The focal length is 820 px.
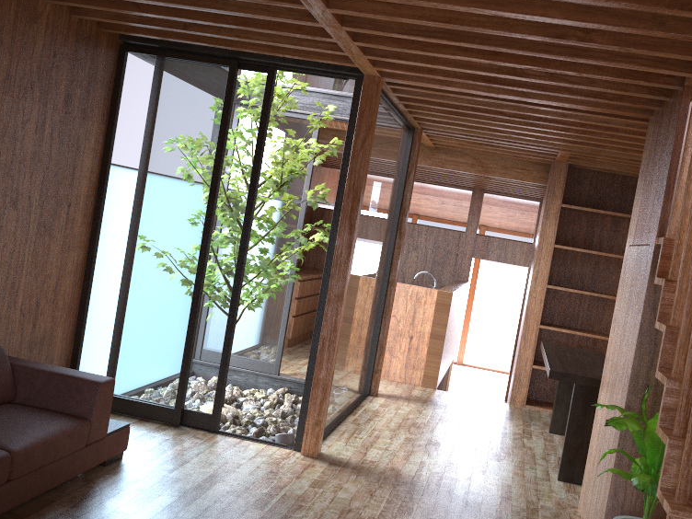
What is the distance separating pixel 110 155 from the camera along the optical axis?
5174 mm

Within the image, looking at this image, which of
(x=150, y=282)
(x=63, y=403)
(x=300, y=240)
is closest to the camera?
(x=63, y=403)

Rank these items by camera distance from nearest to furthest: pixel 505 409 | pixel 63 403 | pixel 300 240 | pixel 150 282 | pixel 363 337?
pixel 63 403, pixel 150 282, pixel 300 240, pixel 363 337, pixel 505 409

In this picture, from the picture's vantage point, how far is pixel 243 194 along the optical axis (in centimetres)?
505

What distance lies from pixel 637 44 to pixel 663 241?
2.80ft

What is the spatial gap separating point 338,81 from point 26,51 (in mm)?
3181

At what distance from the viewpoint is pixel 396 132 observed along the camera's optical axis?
20.1 ft

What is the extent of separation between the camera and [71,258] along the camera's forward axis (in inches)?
198

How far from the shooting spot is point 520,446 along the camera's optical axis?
5.96 m

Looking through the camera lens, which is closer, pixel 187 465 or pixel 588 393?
pixel 187 465

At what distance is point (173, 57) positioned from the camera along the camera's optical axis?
5074 mm

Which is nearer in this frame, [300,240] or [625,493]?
[625,493]

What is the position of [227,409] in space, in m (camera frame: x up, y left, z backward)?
(-1.11, 0.88, -6.13)

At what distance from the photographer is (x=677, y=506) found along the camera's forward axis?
254 centimetres

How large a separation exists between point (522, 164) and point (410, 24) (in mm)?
4484

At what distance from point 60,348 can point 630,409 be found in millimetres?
3357

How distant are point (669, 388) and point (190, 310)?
3057 mm

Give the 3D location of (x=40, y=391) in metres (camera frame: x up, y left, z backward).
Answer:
(-0.63, 1.46, -4.01)

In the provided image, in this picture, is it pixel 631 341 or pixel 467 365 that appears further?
pixel 467 365

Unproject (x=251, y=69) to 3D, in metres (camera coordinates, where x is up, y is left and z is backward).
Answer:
(1.16, 0.57, -5.02)

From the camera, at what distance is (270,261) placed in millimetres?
6072

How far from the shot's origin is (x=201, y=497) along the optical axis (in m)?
3.97

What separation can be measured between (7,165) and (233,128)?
1336mm
